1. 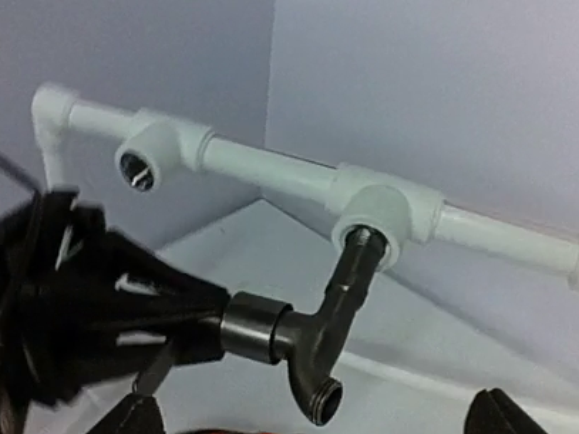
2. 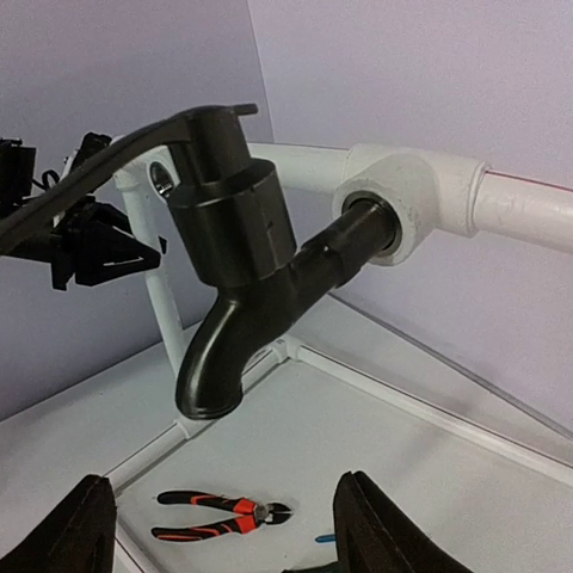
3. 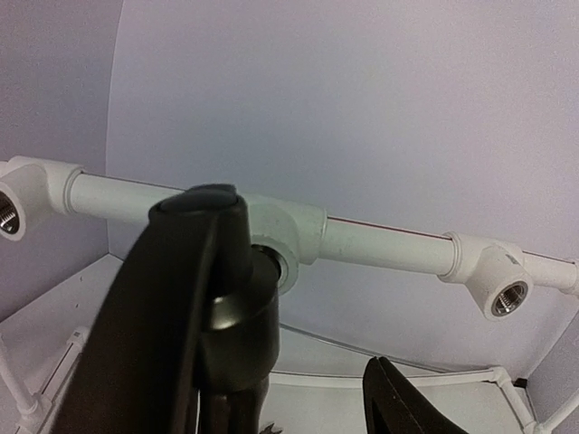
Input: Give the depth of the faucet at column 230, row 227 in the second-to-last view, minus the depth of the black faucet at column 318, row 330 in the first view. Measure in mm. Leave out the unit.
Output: -91
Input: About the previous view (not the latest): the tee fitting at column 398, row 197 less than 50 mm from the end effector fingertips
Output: No.
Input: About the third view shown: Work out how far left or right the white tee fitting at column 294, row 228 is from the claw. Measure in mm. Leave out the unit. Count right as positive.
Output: +7
